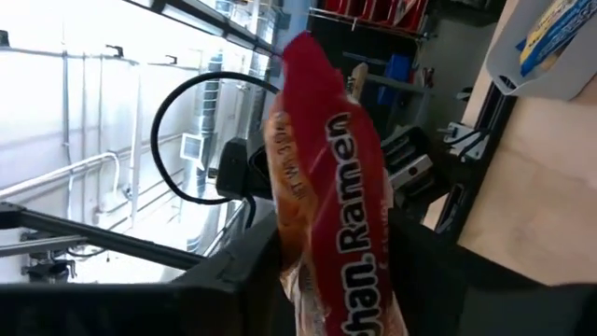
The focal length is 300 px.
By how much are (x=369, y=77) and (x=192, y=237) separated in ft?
10.80

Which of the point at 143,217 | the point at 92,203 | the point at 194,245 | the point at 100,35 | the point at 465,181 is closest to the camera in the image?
the point at 465,181

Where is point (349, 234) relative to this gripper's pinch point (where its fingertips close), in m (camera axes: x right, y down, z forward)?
(0.003, -0.001, -0.026)

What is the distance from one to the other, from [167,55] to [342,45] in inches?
88.56

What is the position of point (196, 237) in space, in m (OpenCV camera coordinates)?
(-1.495, 0.978, 4.365)

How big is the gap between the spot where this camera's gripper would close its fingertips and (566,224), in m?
0.42

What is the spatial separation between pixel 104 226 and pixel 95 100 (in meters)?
1.28

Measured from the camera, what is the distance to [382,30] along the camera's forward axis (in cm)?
393.6

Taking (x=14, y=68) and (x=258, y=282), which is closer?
(x=258, y=282)

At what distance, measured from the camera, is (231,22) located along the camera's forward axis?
290.2 cm

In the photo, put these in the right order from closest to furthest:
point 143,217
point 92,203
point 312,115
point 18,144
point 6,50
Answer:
point 312,115 < point 6,50 < point 18,144 < point 92,203 < point 143,217

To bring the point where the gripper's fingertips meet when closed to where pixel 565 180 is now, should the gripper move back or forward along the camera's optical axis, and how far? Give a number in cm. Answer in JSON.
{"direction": "forward", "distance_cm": 28.1}

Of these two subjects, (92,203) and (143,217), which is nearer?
(92,203)

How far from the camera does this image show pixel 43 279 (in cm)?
216.6

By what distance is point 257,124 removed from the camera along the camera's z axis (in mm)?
4937

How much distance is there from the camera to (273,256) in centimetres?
8.7

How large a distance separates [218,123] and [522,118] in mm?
4100

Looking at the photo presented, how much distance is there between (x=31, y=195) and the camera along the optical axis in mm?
2144

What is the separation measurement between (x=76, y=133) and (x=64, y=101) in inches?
11.43

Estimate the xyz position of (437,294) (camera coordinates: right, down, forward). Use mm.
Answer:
(31, 28, 68)

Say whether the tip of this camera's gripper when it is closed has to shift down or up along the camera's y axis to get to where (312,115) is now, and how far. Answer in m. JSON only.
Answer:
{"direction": "up", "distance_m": 0.035}

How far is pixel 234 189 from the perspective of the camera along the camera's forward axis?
301 mm

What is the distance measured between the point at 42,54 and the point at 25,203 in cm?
103.7

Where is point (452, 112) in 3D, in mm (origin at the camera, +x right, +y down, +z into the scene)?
(1429, -536, 2795)

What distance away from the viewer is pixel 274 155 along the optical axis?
0.09m

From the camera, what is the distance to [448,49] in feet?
10.80
